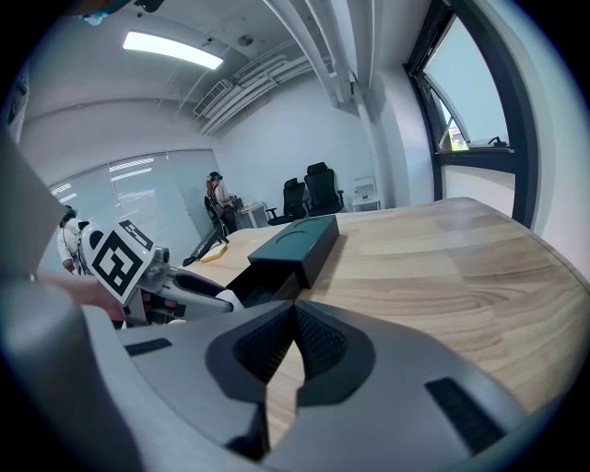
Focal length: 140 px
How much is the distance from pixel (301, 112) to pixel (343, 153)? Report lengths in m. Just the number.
1.04

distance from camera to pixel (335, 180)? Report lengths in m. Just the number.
2.30

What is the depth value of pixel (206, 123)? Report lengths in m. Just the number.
2.14

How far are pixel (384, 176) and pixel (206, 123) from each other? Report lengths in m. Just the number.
3.51

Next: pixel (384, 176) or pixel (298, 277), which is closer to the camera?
pixel (298, 277)

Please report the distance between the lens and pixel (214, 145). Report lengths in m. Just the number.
2.71

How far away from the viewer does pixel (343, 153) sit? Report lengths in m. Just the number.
2.07

